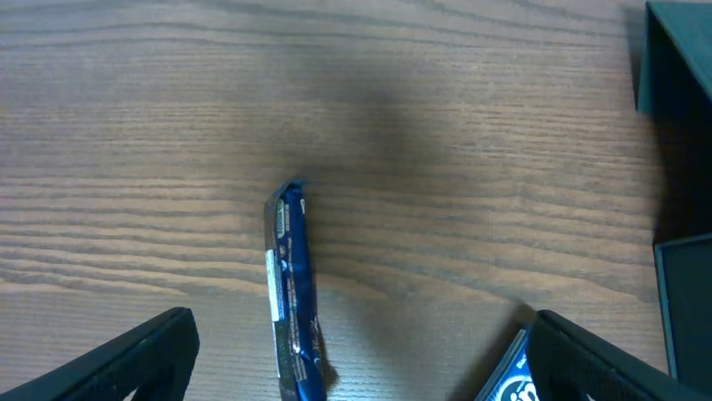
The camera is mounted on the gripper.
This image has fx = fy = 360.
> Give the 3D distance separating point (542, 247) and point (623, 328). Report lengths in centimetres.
Close to 6.8 centimetres.
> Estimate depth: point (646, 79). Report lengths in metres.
0.259 metres from the camera.
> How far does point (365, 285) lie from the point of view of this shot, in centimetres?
Roughly 23.8 centimetres from the viewpoint.
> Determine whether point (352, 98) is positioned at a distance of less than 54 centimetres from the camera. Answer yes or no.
yes
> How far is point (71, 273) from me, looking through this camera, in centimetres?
I'd estimate 24.5 centimetres.
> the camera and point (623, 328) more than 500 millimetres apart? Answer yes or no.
no
